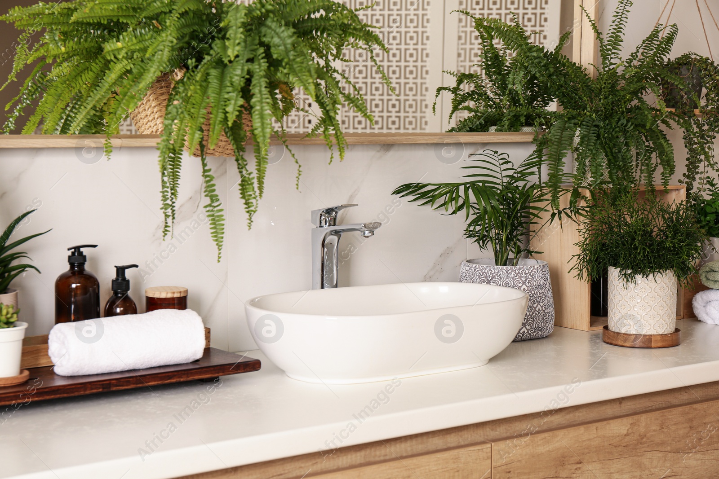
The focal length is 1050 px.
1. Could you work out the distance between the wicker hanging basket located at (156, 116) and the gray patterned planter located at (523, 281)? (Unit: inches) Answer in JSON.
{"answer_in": 34.2}
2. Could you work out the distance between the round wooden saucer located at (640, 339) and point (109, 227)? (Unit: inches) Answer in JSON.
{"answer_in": 44.5}
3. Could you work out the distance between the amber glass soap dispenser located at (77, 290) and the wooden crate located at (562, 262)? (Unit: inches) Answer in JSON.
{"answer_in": 43.4}
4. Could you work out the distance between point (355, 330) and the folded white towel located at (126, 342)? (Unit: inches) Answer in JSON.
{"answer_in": 16.1}
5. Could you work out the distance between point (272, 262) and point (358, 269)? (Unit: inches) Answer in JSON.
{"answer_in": 8.4}
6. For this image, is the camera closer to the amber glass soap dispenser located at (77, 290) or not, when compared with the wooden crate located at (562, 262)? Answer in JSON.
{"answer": true}
